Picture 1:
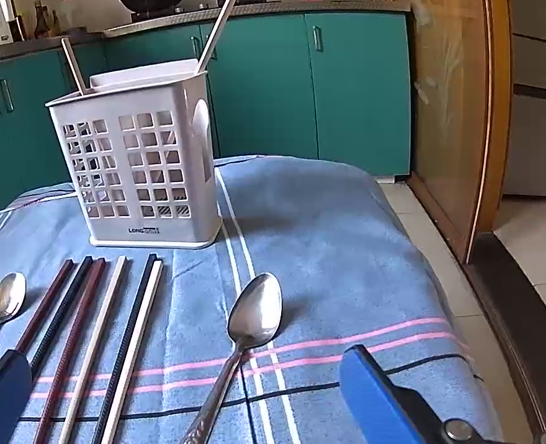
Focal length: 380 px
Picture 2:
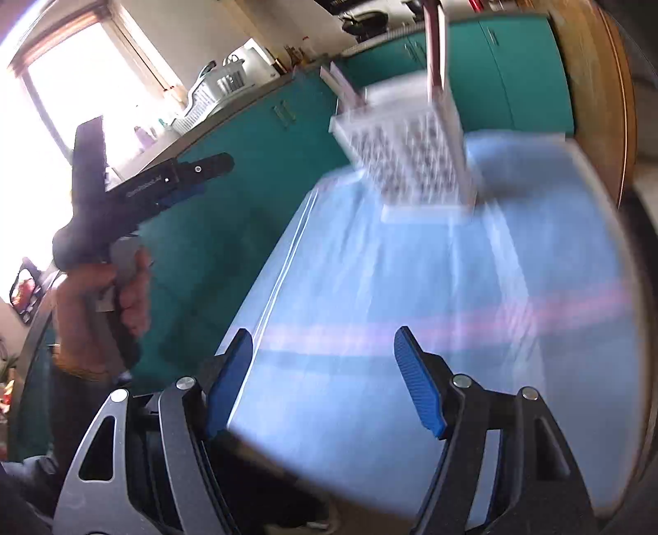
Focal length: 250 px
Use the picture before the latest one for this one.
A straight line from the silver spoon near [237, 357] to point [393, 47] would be 1493 millimetres long.
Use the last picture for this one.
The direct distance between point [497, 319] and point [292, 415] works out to 213 millimetres.
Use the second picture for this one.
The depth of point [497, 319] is 180 millimetres.
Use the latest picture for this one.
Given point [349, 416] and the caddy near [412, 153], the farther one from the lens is the caddy near [412, 153].
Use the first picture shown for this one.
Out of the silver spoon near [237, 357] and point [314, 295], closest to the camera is the silver spoon near [237, 357].
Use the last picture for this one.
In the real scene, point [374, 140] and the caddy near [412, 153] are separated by 46 millimetres, point to point.
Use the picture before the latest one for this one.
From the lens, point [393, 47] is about 1385 millimetres away.
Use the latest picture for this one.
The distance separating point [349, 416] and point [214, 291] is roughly 607 millimetres.
